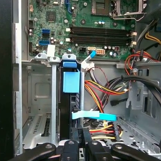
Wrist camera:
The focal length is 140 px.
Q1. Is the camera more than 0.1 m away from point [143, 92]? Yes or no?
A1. yes

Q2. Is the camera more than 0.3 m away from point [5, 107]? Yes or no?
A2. no

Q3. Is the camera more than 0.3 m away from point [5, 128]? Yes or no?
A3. no

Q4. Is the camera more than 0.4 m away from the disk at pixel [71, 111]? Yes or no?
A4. no

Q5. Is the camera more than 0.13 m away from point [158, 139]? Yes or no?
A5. yes

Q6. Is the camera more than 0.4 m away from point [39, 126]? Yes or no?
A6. no

